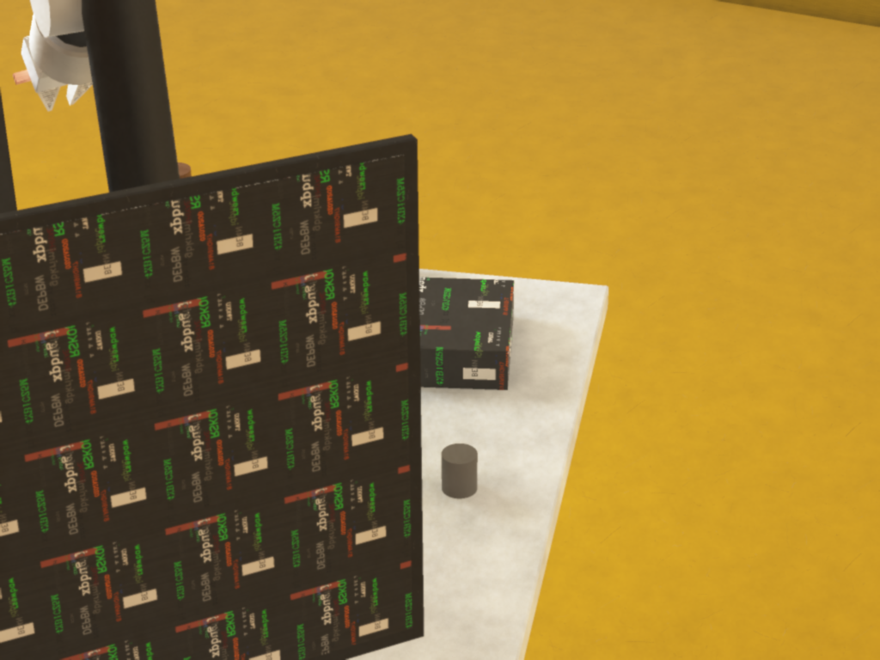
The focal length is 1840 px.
Distance to the point at (445,186) exceeds distance to the point at (109,230) by how much in metres?
Answer: 2.65 meters.
Distance, the point at (504,351) to the cylinder at pixel (459,471) in metres?
Answer: 0.19 meters.
Tell me how far it is between the point at (445,186) and the point at (109,230). [metres]
Answer: 2.66 meters.
Could you estimate how far the point at (287,456) is from the camera in metres?
Answer: 1.16 meters.
